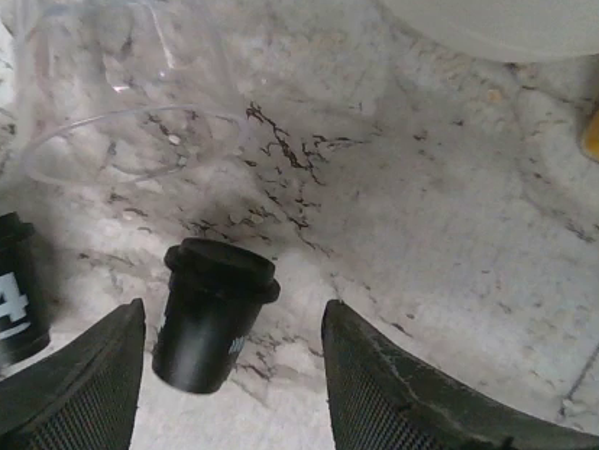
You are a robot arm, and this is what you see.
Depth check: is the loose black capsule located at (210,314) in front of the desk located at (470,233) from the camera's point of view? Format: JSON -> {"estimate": true}
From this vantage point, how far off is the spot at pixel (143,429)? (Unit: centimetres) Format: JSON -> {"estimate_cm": 19.0}
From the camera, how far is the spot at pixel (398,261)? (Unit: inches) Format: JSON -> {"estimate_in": 7.9}
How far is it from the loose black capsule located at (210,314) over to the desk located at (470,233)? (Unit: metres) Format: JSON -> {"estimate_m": 0.097}
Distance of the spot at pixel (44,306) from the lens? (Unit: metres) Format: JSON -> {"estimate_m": 0.173}
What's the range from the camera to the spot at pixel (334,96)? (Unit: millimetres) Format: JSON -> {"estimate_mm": 197}
